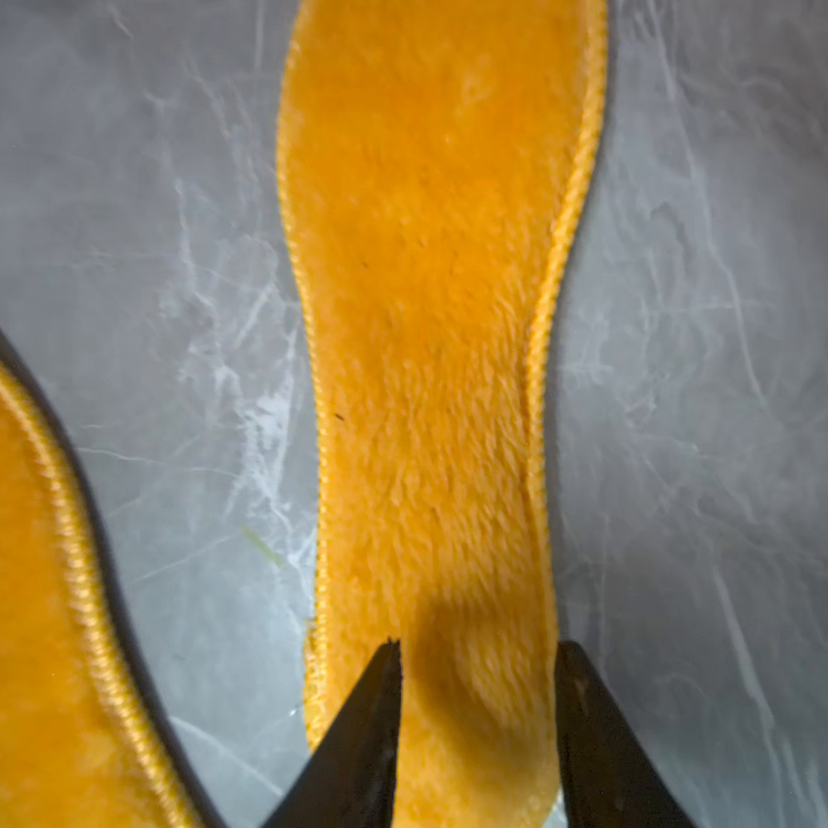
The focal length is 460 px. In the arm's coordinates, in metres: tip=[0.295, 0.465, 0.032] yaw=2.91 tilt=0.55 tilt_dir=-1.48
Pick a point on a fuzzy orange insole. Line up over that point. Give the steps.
Fuzzy orange insole: at (439, 122)
Going straight down, the gripper lands at: (487, 657)
Offset right in the image ≈ -0.013 m
Offset up in the image ≈ 0.114 m
Image right, in the arm's axes = (cos(yaw), sin(yaw)) = (cos(2.91), sin(2.91)) = (-0.973, 0.230)
Image up, in the arm's axes = (-sin(yaw), cos(yaw)) = (-0.230, -0.973)
Move = offset right × image right + offset up × image up = -0.013 × (-0.973, 0.230) + 0.114 × (-0.230, -0.973) = (-0.014, -0.114) m
Target = tip + move = (0.295, 0.465) + (-0.014, -0.114) = (0.281, 0.351) m
Length of the move = √((-0.014)² + (-0.114)²) = 0.115 m
Already lined up (within 0.02 m)? 0.115 ≥ 0.02, so no
